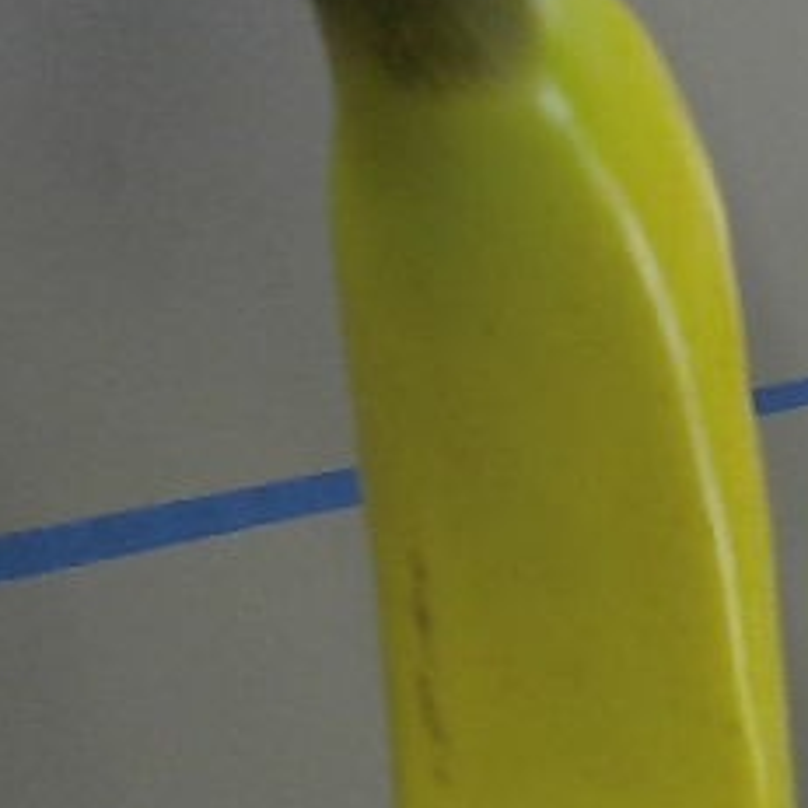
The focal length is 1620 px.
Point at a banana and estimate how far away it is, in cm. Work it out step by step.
Position in the image: (533, 250)
Endpoints: (364, 479), (752, 431)
Size in the image = √((752 - 364)² + (479 - 431)²) = 391 px
Actual size ≈ 3.0 cm
Distance from the camera = focal length × actual size / size in the image = 1620 × 3.0 / 391 = 12.4 cm
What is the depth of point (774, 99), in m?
0.622
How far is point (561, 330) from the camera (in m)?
0.117
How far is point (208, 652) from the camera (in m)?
0.381
